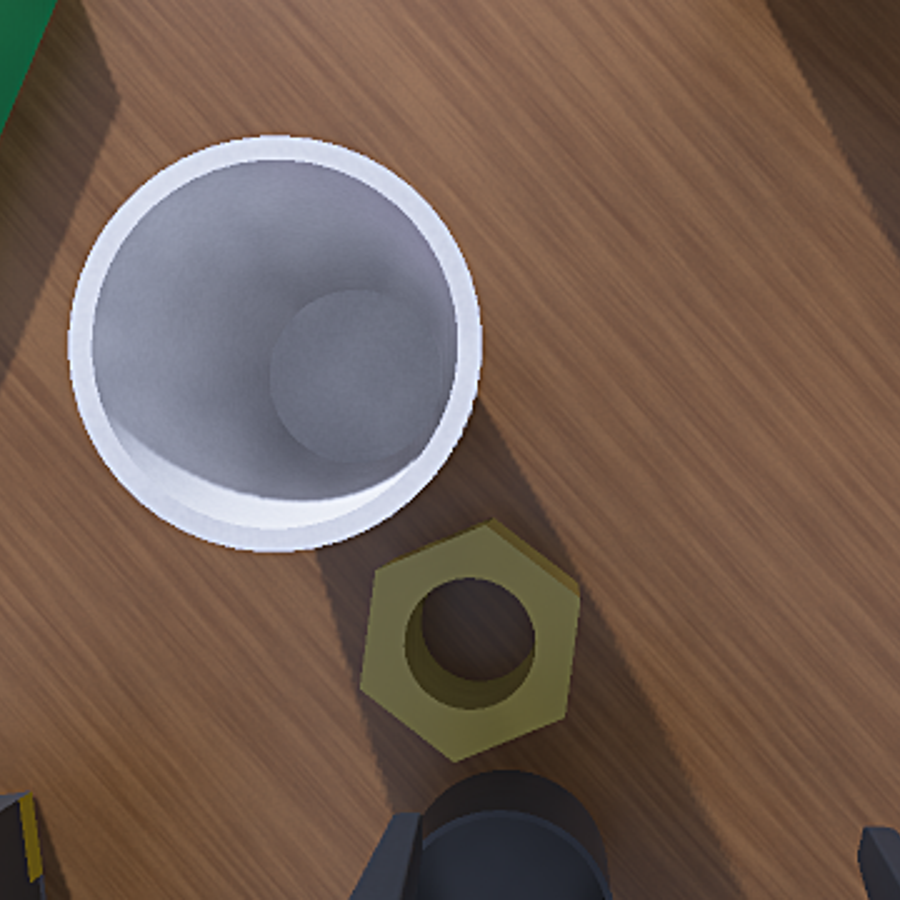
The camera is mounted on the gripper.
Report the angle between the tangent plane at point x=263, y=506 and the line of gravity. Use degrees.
8 deg

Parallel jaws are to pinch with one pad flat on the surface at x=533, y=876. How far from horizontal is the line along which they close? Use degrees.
90 deg

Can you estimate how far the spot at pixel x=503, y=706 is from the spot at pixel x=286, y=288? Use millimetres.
74 millimetres

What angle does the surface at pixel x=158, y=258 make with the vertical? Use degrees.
7 deg

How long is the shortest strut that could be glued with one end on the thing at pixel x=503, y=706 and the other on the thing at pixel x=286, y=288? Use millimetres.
11 millimetres

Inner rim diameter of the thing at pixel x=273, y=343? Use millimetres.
44 millimetres

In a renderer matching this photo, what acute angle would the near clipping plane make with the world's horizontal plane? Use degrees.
7 deg

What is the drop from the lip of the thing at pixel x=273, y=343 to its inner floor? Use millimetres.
43 millimetres

